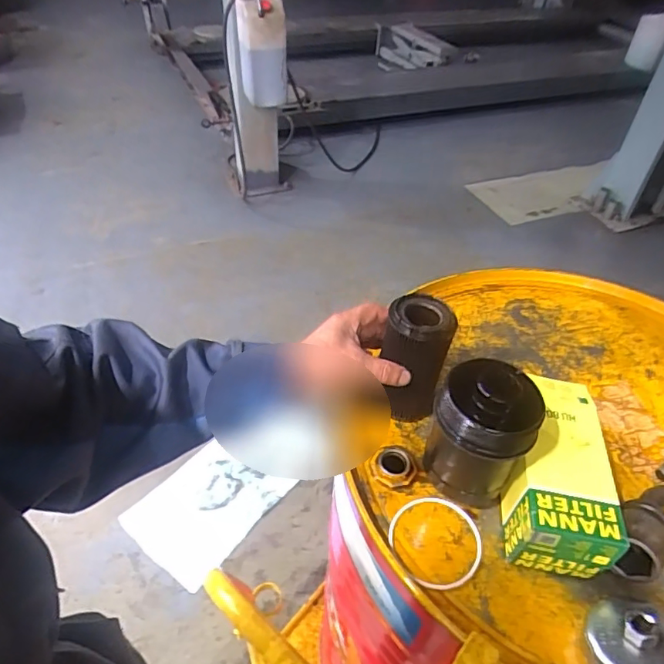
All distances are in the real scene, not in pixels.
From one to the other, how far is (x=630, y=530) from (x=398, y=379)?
24.3 cm

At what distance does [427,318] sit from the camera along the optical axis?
1.809ft

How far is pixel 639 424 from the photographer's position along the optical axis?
61.0cm

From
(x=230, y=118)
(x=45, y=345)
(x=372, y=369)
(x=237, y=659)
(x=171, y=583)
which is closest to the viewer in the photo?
(x=45, y=345)

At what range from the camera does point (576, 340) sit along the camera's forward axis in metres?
0.71

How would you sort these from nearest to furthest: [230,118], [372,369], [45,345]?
[45,345] < [372,369] < [230,118]

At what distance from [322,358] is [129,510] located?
113.6 centimetres

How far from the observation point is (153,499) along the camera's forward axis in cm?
146.0

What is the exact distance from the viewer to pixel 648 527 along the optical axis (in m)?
0.46

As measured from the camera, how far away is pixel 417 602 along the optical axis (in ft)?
1.48

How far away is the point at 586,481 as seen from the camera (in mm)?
494

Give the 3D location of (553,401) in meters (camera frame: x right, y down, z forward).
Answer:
(0.222, 0.070, 0.522)

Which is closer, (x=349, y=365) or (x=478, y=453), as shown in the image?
(x=478, y=453)

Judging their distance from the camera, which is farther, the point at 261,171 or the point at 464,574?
the point at 261,171

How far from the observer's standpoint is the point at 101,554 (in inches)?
52.21

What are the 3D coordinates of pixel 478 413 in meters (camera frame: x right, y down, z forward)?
(0.125, 0.070, 0.442)

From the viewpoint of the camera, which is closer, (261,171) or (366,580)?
(366,580)

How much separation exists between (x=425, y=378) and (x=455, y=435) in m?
0.10

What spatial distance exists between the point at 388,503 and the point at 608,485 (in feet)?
0.69

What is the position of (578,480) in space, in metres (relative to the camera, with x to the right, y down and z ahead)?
(0.236, 0.142, 0.496)

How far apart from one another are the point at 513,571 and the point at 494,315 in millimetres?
361

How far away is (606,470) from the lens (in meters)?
0.49

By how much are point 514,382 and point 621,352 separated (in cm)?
34.7
